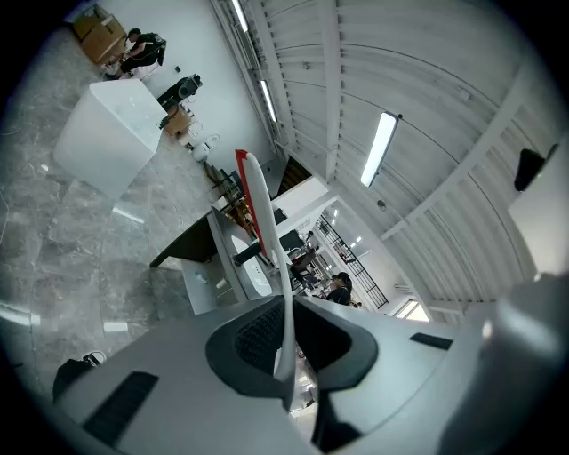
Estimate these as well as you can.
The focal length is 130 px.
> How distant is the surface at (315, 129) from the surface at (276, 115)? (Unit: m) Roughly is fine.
Roughly 1.31 meters in a straight line.
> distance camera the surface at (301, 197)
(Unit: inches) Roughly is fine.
159 inches, roughly.
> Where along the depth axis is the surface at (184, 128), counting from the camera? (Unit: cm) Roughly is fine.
Close to 281 centimeters.
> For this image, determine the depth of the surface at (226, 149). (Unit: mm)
4188 millimeters or so.
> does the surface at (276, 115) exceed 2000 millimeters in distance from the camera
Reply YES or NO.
YES.
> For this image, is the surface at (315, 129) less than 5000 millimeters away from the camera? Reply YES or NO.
YES.
